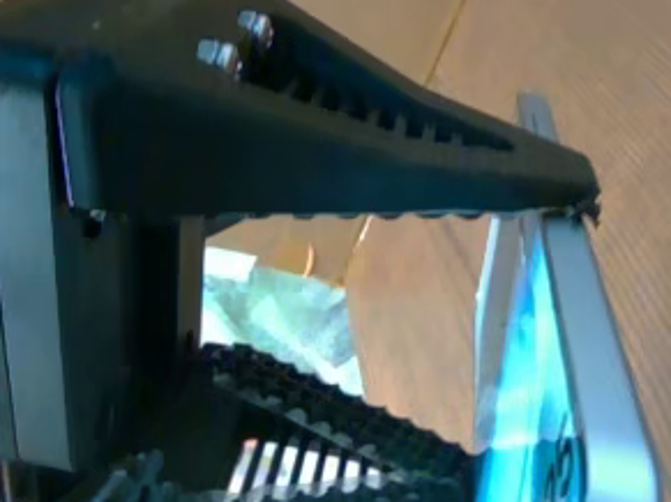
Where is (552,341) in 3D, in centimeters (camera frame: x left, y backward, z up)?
(-2.7, -9.0, -1.1)

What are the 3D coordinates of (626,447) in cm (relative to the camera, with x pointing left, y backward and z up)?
(-2.7, -6.8, -1.8)

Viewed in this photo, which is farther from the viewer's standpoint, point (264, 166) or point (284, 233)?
point (284, 233)

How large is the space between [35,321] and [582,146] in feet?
1.300

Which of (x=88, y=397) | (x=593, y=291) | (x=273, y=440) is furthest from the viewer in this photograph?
(x=273, y=440)

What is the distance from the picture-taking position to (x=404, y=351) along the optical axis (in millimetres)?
649

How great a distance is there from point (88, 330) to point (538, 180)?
7.2cm

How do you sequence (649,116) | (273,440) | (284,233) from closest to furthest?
1. (273,440)
2. (649,116)
3. (284,233)

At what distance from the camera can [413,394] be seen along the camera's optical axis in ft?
2.010

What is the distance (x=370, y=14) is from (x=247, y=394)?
582 millimetres

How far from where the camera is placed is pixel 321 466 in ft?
0.551

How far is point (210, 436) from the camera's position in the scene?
17.0cm

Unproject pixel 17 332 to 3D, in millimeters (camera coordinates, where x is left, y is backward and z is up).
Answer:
(44, -109, -11)

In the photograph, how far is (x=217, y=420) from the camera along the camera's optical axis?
17.4cm

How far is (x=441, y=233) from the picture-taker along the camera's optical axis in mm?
630

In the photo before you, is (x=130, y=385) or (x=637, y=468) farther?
(x=130, y=385)

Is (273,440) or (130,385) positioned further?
(273,440)

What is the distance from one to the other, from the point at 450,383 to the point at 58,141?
483mm

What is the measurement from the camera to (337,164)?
103 mm

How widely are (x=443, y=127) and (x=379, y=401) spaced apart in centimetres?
57.9

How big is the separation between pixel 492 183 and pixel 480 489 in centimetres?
7.0

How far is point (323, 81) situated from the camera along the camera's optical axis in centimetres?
13.1

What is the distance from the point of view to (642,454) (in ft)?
0.221
